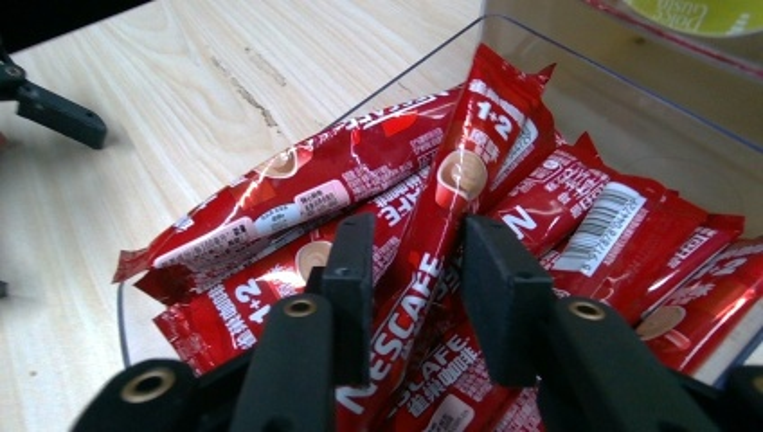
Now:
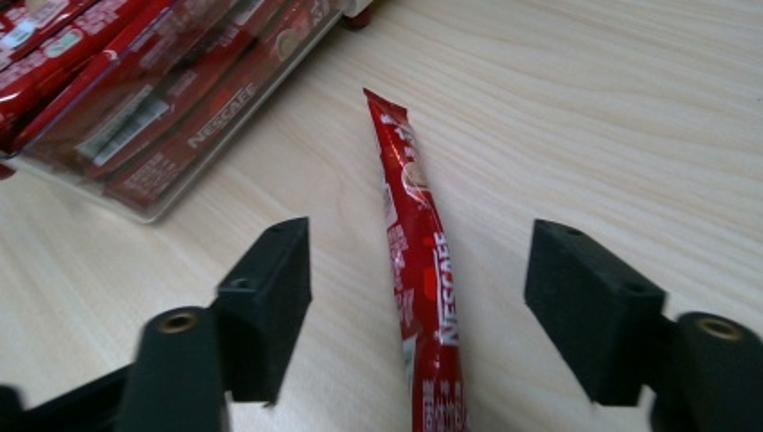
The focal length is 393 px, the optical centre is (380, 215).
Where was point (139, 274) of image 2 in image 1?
out of view
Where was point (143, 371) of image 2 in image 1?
on the gripper
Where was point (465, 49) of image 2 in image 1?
out of view
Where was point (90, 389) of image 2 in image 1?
on the gripper
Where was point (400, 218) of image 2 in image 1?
moved
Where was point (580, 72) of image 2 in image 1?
out of view
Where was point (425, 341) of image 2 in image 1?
moved
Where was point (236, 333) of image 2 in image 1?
on the gripper
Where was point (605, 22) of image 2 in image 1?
out of view
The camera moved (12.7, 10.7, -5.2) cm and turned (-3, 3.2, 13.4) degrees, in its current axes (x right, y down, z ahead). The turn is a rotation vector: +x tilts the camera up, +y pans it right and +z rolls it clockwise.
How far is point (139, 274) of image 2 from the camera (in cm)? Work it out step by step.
In image 1: out of view, so can't triangulate
Depth by eye ≈ 16.5 cm
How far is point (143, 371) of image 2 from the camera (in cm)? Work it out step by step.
In image 1: it moves with the camera, so can't triangulate
Depth by eye ≈ 5.4 cm
